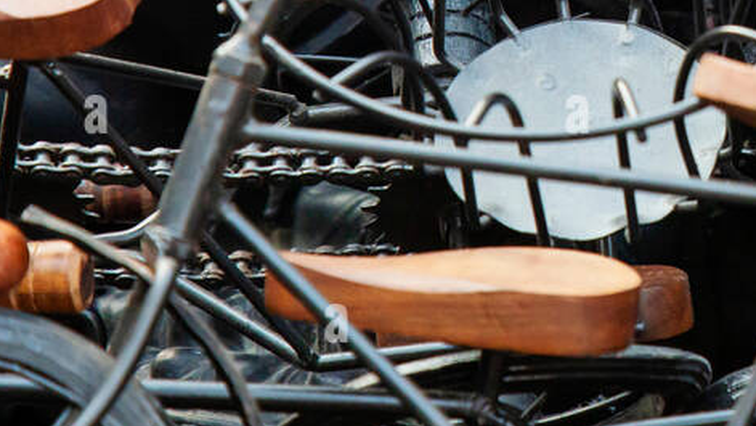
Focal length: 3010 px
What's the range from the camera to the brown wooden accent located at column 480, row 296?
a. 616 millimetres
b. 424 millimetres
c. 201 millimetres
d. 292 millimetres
b
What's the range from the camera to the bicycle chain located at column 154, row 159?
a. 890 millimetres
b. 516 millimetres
b
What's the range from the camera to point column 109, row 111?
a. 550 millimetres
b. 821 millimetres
a
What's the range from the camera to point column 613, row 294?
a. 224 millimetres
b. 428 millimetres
b
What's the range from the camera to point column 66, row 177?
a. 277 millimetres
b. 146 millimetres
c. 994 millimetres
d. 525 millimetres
d
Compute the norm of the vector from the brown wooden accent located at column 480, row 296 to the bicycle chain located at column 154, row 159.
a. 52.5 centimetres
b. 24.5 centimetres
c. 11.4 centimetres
c
